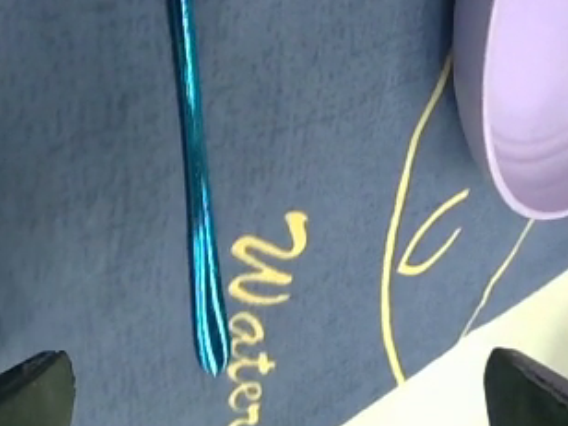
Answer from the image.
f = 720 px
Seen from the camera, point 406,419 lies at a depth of 342 mm.
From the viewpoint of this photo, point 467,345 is 350 mm away.
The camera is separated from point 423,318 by 295 mm.
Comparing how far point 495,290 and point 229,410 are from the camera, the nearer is point 229,410.
